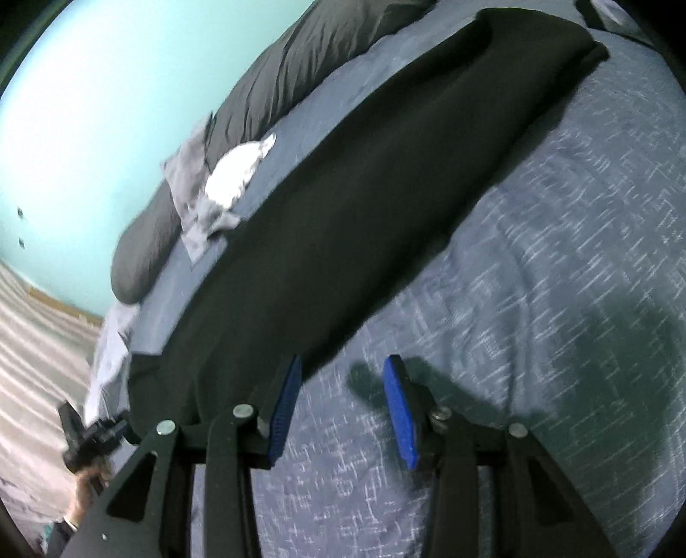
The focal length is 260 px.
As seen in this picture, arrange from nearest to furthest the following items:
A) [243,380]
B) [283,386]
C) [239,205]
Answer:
1. [283,386]
2. [243,380]
3. [239,205]

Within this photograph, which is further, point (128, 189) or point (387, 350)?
point (128, 189)

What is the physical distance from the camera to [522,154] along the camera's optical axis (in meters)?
0.12

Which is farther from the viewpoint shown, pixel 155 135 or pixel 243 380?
pixel 155 135

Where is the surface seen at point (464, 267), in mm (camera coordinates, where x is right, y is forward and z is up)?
(65, 130, 15)

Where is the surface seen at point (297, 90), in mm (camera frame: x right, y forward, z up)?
(-123, 555, 561)

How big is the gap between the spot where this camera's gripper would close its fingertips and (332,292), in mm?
47

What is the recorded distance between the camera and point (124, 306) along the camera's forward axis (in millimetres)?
1034

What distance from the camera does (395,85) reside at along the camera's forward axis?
0.553ft

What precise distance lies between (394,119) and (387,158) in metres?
0.06

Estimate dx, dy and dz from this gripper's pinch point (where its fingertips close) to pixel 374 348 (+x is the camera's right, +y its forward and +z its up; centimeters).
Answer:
(1.7, 1.6, 0.7)

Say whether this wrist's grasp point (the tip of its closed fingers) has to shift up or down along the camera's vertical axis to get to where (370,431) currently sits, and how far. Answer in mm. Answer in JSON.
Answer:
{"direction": "down", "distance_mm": 36}

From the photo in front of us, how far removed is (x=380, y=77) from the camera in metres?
0.32

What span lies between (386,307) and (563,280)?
0.10 meters

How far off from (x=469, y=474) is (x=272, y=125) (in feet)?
2.69

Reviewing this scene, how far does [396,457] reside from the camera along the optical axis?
0.11 meters

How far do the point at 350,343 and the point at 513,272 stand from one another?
10.1 centimetres

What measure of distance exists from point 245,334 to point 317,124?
39.1 centimetres

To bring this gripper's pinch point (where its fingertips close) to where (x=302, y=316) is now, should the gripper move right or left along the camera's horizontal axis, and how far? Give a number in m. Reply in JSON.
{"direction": "left", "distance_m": 0.026}

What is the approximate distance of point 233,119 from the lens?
24.33 inches

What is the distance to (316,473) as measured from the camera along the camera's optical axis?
137mm

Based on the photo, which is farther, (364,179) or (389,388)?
(364,179)

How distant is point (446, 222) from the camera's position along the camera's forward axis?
0.14 metres

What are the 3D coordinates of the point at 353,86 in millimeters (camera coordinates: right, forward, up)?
(19, 383, 394)

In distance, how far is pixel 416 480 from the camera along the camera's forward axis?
3.90 inches

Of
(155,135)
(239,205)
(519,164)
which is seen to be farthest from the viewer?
(155,135)

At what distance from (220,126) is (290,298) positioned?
79.7 centimetres
